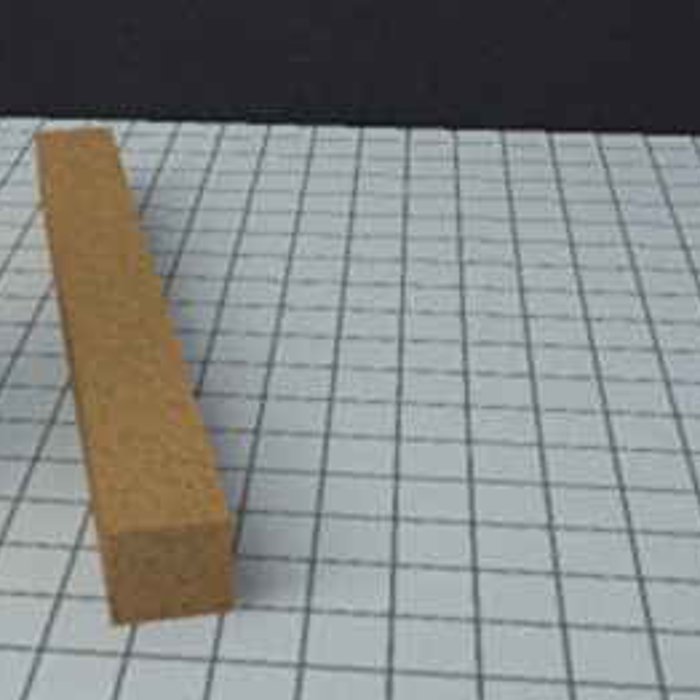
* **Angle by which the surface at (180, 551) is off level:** 90 deg
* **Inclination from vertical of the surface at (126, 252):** 90 deg
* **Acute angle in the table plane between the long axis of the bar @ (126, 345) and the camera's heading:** 15 deg
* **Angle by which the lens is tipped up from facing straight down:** 62 deg
